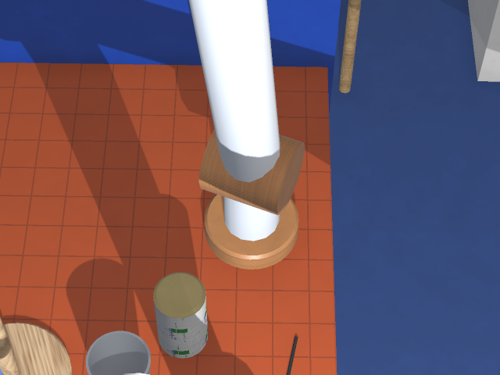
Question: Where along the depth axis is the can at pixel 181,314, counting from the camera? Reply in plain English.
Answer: In camera coordinates, the can at pixel 181,314 has a depth of 1.47 m.

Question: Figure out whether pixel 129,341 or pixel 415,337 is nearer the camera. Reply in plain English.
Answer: Between pixel 415,337 and pixel 129,341, the one more in the foreground is pixel 129,341.

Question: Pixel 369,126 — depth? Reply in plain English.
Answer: Pixel 369,126 lies at roughly 2.79 m from the camera.

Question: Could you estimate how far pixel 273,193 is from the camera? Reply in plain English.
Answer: The estimated depth of pixel 273,193 from the camera is 1.49 m.

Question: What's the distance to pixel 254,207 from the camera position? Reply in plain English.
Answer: The estimated depth of pixel 254,207 from the camera is 1.56 m.

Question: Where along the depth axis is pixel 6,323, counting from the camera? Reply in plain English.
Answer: The distance between the lens and pixel 6,323 is 1.58 m.

